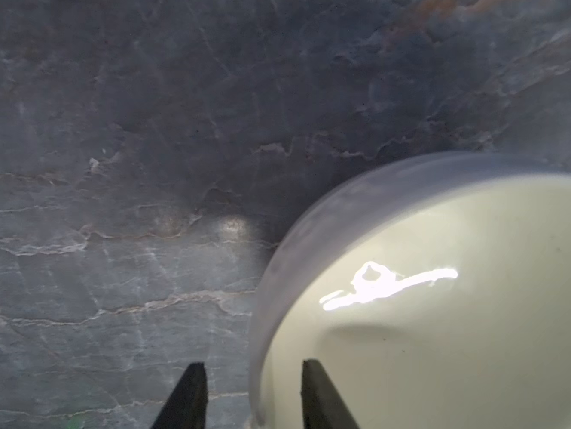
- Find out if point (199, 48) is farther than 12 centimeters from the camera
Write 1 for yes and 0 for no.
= 0
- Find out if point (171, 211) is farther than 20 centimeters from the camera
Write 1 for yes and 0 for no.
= 0
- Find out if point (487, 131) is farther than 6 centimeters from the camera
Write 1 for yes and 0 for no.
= 1
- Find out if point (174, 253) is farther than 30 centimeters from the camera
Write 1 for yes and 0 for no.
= 0
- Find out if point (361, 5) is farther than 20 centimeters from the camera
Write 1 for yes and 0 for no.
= 0
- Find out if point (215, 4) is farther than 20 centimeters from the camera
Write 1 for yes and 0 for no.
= 0
